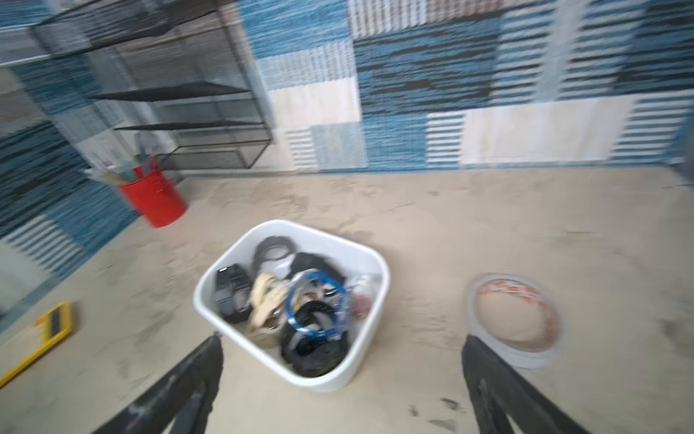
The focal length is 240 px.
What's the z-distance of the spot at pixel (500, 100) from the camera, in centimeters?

about 45.6 cm

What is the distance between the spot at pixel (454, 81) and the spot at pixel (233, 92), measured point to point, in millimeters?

about 481 mm

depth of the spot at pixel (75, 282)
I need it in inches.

about 19.8 in

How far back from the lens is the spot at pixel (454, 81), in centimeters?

about 45.9 cm

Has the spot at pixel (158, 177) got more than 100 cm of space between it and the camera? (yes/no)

no

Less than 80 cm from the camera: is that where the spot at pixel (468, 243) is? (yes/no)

yes

